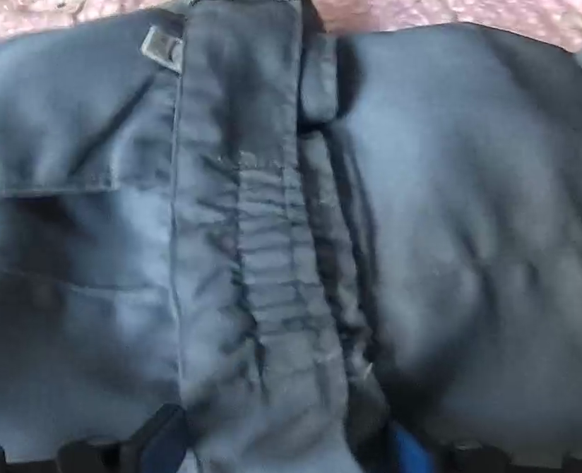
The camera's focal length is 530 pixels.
Range to point <504, 59>? 0.196 m
Give the depth of point <97, 70> relative to the camera. 0.187 m
Estimate how far from the lens point <381, 214> is. 0.165 m
Next, the distance between point <417, 349> and point <97, 70>. 0.153 m
Checking: how far is point <381, 214> from point <504, 59>? 0.095 m
From this vantage point, how far off is point <541, 229>? 0.151 m
